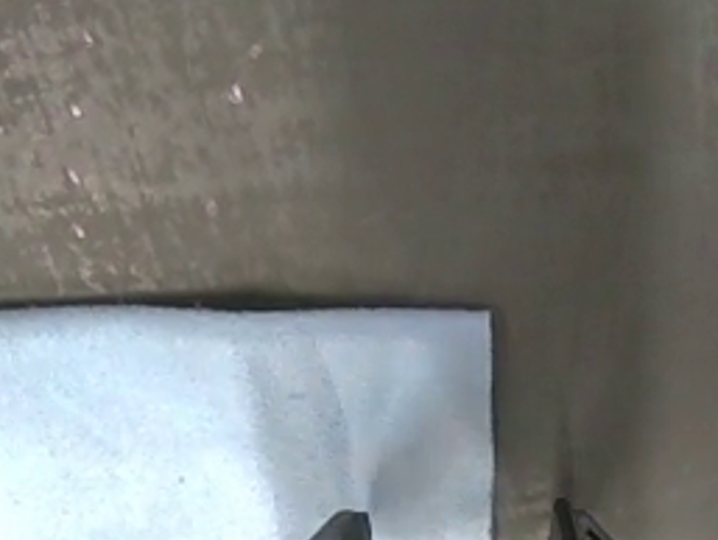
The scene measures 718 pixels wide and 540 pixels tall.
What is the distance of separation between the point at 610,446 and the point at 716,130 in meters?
0.045

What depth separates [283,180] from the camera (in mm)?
133

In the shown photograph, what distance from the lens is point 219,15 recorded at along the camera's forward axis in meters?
0.126

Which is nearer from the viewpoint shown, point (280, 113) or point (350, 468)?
point (280, 113)

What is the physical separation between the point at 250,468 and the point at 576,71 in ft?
0.232

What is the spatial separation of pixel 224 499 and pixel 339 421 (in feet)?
0.076

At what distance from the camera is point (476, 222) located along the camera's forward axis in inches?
5.14

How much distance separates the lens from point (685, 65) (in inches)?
4.63

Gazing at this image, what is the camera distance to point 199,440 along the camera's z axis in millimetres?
153

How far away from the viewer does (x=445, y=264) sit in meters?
0.134

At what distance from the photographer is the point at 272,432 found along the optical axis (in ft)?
0.490

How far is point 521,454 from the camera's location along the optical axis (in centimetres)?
14.5

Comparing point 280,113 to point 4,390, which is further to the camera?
point 4,390

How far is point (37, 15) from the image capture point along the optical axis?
0.130 meters

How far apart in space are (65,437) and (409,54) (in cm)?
7.4

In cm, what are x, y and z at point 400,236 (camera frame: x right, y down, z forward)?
(0.5, -0.4, 13.4)

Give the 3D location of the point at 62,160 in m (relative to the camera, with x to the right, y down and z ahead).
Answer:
(-0.035, -0.013, 0.138)

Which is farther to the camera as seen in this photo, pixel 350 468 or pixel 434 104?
pixel 350 468

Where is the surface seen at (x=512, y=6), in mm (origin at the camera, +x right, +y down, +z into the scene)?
(17, -28, 119)

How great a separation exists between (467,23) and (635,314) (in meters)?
0.040
